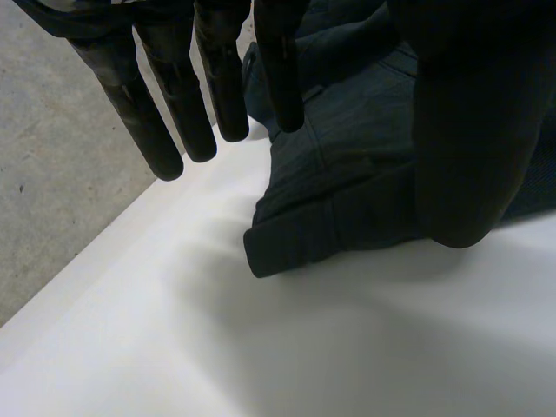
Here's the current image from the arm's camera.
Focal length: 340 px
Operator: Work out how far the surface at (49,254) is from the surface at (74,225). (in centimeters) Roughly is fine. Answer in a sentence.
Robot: The actual distance between the surface at (49,254) and the surface at (74,225) is close to 4 cm.
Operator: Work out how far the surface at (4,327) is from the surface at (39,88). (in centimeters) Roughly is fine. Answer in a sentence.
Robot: The actual distance between the surface at (4,327) and the surface at (39,88) is close to 28 cm.
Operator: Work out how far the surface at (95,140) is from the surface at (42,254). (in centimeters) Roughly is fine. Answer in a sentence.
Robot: The actual distance between the surface at (95,140) and the surface at (42,254) is close to 16 cm.
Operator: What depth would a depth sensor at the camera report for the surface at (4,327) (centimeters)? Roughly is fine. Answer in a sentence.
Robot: The surface at (4,327) sits 39 cm from the camera.
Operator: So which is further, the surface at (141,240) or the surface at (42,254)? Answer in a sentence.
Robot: From the camera's viewpoint, the farther of the surface at (141,240) and the surface at (42,254) is the surface at (42,254).
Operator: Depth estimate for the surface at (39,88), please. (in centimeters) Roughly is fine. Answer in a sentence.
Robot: The surface at (39,88) lies at roughly 40 cm from the camera.
